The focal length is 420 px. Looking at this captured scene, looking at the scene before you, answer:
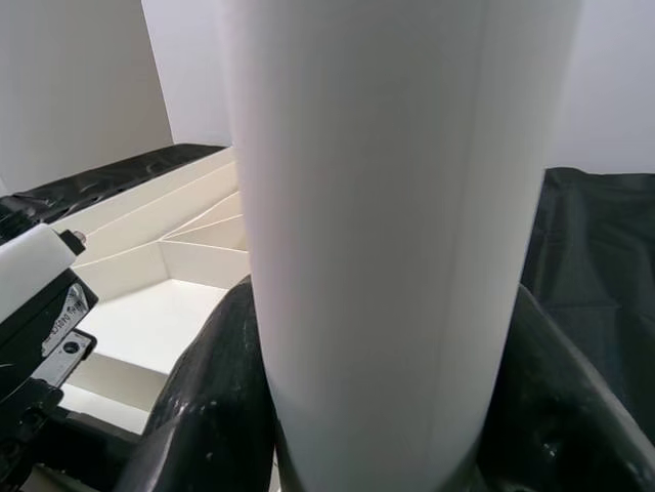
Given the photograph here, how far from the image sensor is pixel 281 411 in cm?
6.1

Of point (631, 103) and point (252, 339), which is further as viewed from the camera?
point (631, 103)

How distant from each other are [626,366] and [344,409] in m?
0.216

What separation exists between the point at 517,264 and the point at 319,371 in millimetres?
31

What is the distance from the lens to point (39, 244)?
0.098m

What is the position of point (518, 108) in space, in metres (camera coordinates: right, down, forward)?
(0.022, -0.016, 0.048)

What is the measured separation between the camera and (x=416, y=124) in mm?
46

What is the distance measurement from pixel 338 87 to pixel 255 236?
2.2 cm

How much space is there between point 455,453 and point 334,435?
0.018m

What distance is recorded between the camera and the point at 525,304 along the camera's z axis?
0.217 feet

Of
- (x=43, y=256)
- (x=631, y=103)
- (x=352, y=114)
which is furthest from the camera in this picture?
(x=631, y=103)

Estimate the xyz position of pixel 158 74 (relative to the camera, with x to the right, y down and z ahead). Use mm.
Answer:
(-359, -359, 859)

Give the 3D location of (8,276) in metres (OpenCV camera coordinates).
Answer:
(-0.073, 0.007, 0.093)

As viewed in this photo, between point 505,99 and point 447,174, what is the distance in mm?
10

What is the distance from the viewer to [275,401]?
0.061m

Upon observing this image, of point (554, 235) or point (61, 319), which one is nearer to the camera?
point (61, 319)

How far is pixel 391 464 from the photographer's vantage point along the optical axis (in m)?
0.057

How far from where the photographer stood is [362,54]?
4.3cm

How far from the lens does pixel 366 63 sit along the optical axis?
0.043 metres

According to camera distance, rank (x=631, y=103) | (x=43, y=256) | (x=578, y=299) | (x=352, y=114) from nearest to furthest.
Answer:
(x=352, y=114) < (x=43, y=256) < (x=578, y=299) < (x=631, y=103)

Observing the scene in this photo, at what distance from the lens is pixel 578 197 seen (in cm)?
40.0

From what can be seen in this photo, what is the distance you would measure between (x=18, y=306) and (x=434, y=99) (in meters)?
0.103

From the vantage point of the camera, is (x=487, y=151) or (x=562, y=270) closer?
(x=487, y=151)
